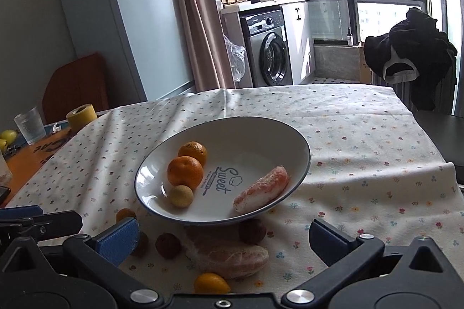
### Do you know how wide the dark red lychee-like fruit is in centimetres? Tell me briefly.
The dark red lychee-like fruit: about 2.7 cm.

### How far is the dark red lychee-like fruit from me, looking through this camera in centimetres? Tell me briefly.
About 24.4 cm from the camera.

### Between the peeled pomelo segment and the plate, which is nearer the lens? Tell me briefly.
That would be the peeled pomelo segment.

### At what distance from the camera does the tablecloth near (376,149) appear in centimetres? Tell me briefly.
Roughly 31.7 cm from the viewpoint.

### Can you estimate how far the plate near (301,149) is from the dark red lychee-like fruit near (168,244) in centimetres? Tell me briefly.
About 17.9 cm.

